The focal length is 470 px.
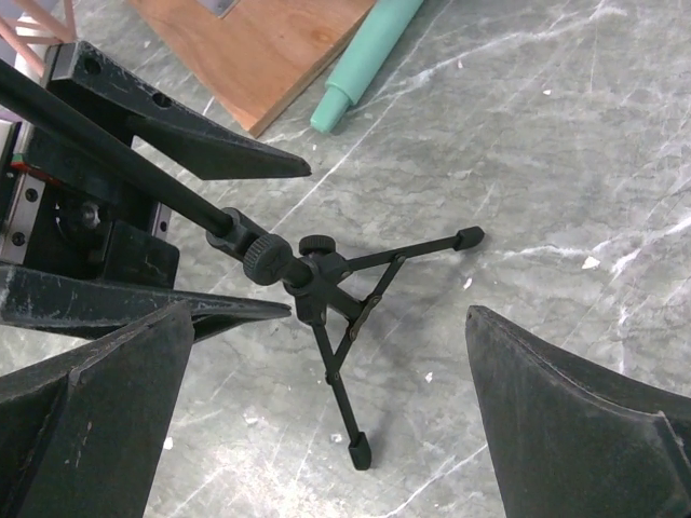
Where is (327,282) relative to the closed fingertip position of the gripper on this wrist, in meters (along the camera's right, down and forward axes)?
(-0.004, -0.005, 0.114)

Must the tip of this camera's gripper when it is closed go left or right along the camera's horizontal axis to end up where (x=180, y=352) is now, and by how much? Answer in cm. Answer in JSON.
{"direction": "left", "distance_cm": 4.3}

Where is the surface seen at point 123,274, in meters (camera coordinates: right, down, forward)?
(-0.109, 0.008, 0.229)

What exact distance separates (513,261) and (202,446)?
26.5 cm

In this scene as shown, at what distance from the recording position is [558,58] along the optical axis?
34.4 cm

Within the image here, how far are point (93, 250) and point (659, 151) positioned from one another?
0.330 meters

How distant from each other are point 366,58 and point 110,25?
0.487 meters

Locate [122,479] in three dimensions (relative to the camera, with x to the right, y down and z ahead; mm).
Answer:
(-50, 49, 103)

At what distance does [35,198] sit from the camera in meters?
0.197

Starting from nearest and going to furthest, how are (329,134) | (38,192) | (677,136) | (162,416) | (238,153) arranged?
(162,416) < (38,192) < (238,153) < (677,136) < (329,134)

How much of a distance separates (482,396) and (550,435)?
0.142 ft

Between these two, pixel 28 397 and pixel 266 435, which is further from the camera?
pixel 266 435

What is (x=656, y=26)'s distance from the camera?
1.051ft

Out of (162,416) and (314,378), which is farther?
(314,378)

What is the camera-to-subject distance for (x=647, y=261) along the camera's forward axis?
273mm

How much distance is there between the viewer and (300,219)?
39.4cm

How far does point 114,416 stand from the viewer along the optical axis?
0.328 ft

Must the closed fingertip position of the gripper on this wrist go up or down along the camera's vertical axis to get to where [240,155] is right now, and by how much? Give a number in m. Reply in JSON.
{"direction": "up", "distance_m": 0.072}

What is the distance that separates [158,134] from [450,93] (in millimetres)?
239

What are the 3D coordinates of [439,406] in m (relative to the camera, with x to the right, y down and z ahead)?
(0.059, 0.092, 0.293)

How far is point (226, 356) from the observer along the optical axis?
0.376m

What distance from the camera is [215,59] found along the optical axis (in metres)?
0.506

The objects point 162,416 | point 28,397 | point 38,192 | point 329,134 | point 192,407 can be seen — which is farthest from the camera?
point 329,134

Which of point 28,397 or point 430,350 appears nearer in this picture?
point 28,397

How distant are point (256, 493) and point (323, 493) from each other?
0.172 feet

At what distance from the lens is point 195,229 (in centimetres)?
44.3

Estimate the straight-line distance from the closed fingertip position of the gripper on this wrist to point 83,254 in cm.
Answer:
13.7
